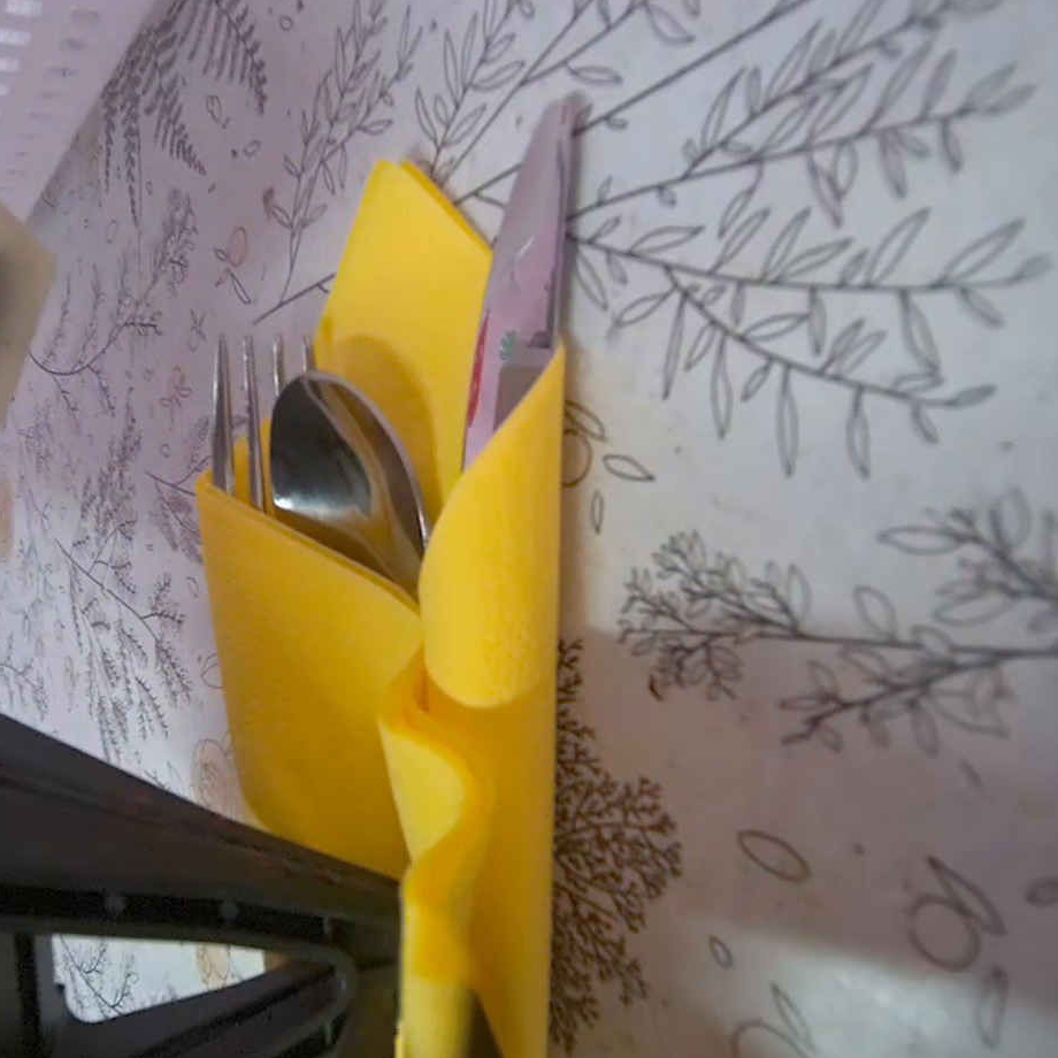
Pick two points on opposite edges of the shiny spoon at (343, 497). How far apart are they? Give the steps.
Actual span ~ 2.2 cm
Edge pixels: (319, 542), (386, 420)
Span in the image = sqrt((386 - 319)**2 + (542 - 420)**2) = 139 px
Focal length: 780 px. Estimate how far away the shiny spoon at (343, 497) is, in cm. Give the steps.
Depth = focal length * actual span / span in the image = 780 * 2.2 / 139 = 12.3 cm
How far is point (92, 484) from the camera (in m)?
0.255
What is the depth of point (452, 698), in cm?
10.1
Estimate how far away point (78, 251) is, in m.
0.257
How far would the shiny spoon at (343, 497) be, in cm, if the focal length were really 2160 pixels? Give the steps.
Depth = focal length * actual span / span in the image = 2160 * 2.2 / 139 = 34.2 cm
